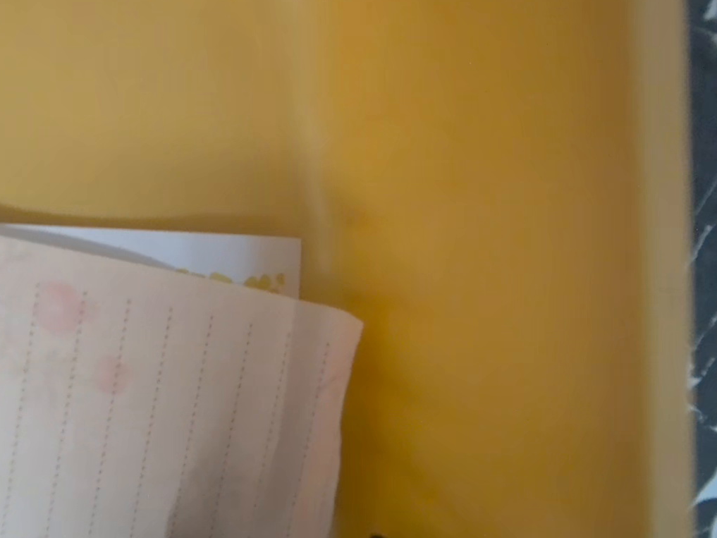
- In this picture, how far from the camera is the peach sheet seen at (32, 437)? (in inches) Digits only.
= 3
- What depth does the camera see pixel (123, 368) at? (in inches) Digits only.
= 3
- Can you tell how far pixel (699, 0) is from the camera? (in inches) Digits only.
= 5
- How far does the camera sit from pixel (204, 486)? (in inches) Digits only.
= 3
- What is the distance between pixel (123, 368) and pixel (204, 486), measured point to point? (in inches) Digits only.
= 1
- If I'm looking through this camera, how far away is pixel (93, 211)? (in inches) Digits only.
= 3
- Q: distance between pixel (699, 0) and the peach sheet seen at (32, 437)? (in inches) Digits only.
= 7
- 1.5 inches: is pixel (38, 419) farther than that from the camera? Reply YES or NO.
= YES
